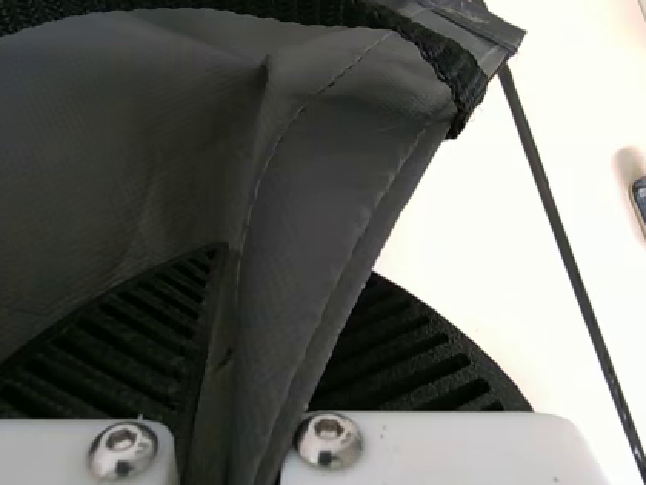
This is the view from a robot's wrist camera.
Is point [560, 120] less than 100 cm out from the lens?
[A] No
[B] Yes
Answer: [B]
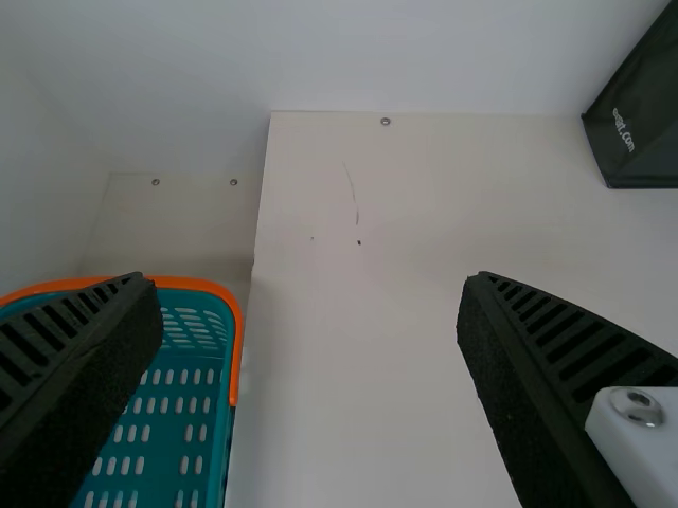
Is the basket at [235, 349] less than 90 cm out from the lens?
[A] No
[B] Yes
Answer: [B]
